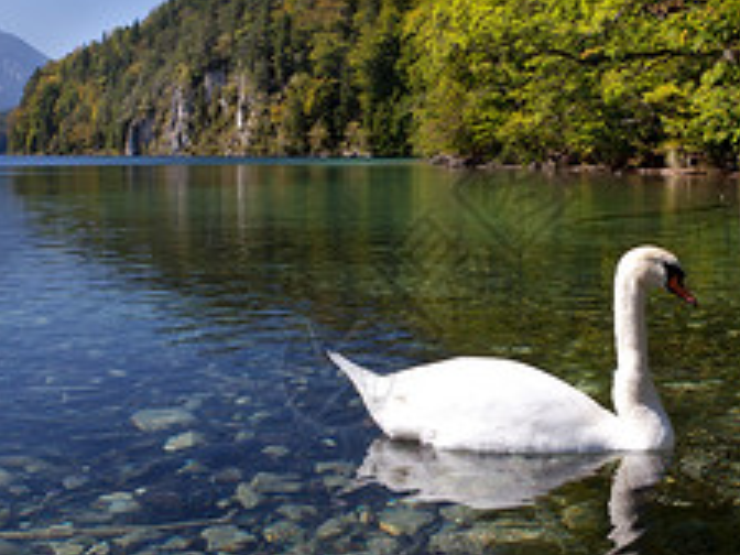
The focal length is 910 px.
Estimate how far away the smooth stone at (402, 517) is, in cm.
531.6
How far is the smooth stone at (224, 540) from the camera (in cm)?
504.7
